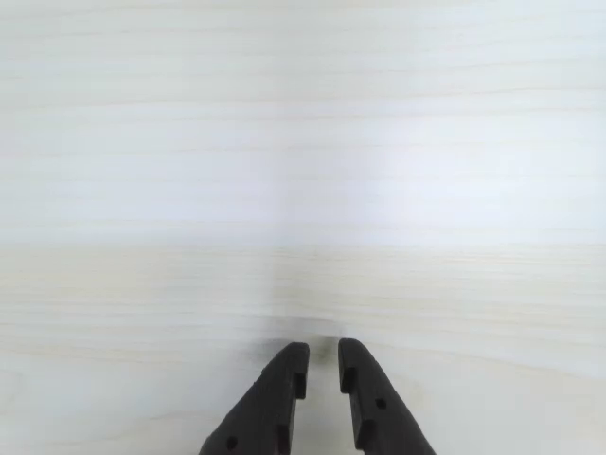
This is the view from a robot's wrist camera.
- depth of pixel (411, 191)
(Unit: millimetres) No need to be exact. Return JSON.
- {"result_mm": 130}
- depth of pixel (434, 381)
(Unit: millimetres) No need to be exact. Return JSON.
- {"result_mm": 130}
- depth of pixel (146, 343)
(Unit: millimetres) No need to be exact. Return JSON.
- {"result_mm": 141}
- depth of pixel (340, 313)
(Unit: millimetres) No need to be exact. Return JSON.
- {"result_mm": 133}
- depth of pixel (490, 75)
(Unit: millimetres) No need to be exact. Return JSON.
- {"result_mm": 127}
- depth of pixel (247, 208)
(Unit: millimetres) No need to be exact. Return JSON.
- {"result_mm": 136}
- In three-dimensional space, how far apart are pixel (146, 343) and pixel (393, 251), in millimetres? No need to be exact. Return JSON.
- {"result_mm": 110}
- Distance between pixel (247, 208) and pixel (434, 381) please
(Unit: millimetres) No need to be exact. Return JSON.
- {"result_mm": 102}
